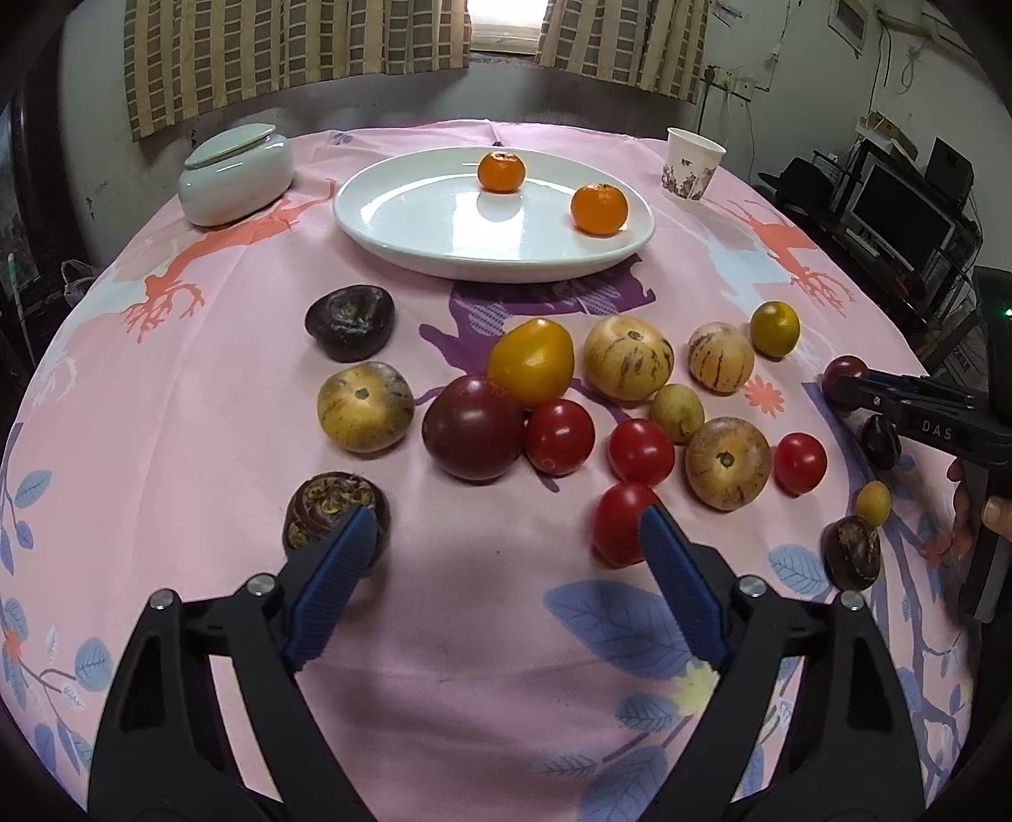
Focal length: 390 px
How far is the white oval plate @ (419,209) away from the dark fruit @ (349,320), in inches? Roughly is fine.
around 6 inches
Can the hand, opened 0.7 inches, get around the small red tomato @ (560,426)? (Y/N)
N
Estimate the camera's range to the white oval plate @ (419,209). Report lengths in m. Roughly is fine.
around 0.29 metres
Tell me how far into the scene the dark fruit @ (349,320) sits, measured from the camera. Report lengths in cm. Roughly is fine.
around 19 centimetres
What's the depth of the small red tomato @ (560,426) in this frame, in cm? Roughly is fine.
around 15 centimetres
